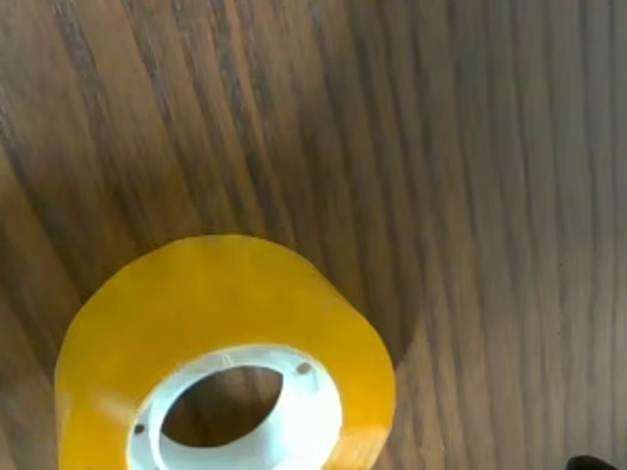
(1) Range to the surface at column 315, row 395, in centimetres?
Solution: ~11.3 centimetres.
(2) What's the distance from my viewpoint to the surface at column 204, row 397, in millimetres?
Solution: ~123 millimetres.
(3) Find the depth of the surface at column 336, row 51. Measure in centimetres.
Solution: ~10.8 centimetres.
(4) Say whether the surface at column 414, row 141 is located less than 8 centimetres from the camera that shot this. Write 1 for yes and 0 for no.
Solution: 0
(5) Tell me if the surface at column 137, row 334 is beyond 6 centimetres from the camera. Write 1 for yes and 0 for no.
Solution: 1
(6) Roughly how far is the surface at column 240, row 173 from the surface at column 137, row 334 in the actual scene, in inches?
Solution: ~1.2 inches.
